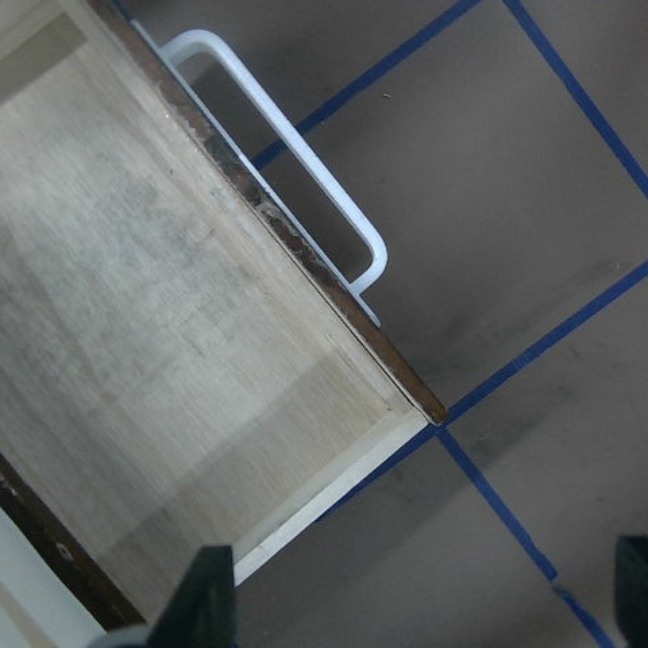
Is the white bar handle at pixel (196, 41) on the gripper's right or left side?
=> left
What's the forward offset of the white bar handle at pixel (196, 41) from the fingertips along the tool axis? A rough figure will do.
=> ~19cm
Teleop question: on the wrist feed, do I drive up or down to aim at the white bar handle at pixel (196, 41)?
=> up
